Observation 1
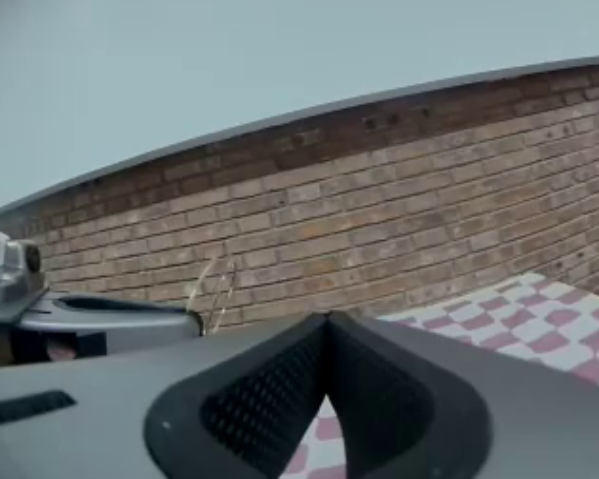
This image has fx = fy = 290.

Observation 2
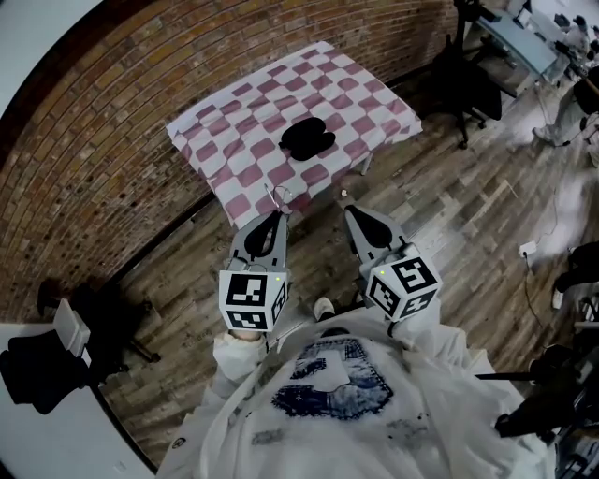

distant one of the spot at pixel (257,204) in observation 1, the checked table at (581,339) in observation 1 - the spot at pixel (257,204) in observation 1
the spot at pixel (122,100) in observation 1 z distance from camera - 841 millimetres
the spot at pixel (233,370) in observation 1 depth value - 76 millimetres
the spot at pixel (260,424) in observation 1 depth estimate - 82 millimetres
